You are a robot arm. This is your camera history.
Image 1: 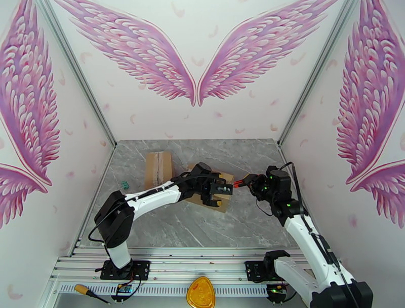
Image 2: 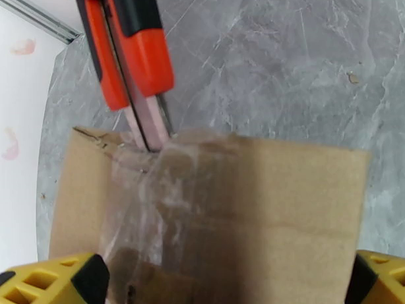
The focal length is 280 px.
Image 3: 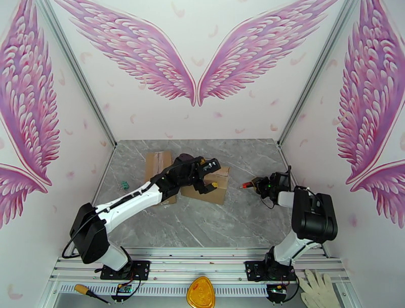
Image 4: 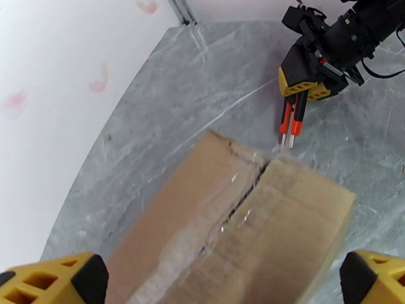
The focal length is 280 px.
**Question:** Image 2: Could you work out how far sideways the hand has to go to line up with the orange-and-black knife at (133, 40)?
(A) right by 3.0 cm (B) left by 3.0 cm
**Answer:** B

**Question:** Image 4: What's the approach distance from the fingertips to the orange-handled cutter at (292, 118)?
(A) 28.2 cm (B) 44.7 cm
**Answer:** A

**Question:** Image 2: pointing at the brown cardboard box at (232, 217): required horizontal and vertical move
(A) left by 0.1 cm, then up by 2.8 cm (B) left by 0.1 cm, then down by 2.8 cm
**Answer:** A

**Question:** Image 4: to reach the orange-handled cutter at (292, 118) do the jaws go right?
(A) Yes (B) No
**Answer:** A

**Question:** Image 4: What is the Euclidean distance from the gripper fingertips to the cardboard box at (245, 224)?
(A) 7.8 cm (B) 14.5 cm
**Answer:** A

